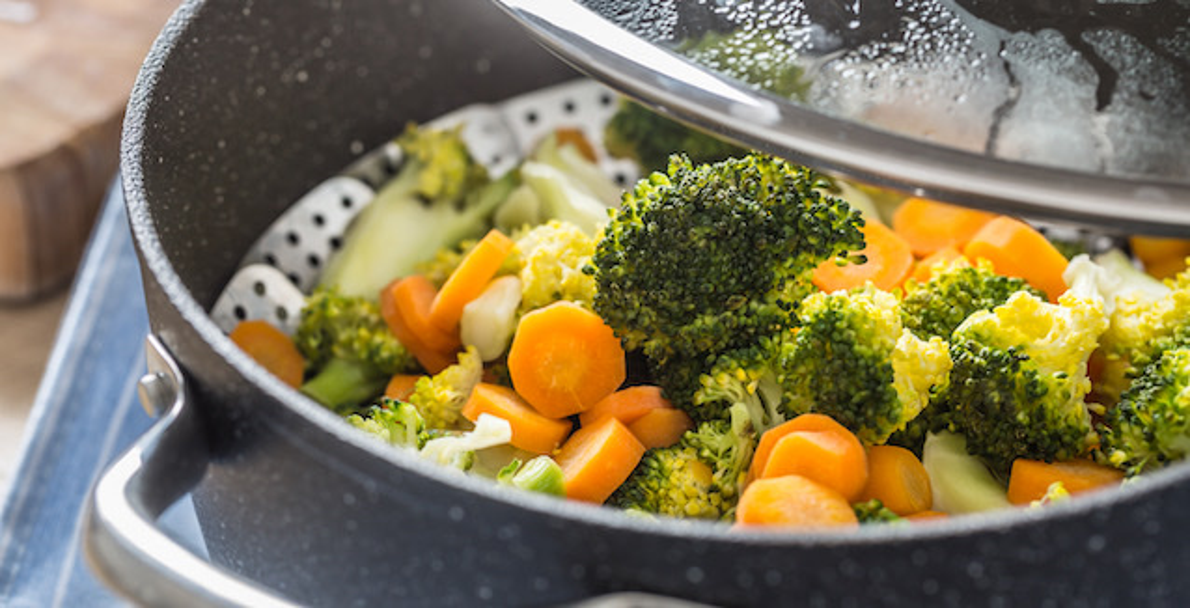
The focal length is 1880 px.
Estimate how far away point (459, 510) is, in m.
0.321
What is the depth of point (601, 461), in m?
0.391
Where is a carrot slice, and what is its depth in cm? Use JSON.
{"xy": [564, 359], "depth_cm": 40.9}
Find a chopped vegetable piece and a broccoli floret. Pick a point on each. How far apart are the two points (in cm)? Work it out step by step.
Chopped vegetable piece: pixel (793, 504), depth ≈ 36.0 cm
Broccoli floret: pixel (715, 260), depth ≈ 38.9 cm
Difference across the image ≈ 4.9 cm
Depth difference = 38.9 - 36.0 = 2.9 cm
Total distance = sqrt(difference across the image^2 + depth difference^2) = sqrt(4.9^2 + 2.9^2) = 5.7 cm
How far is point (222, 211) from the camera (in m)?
0.467
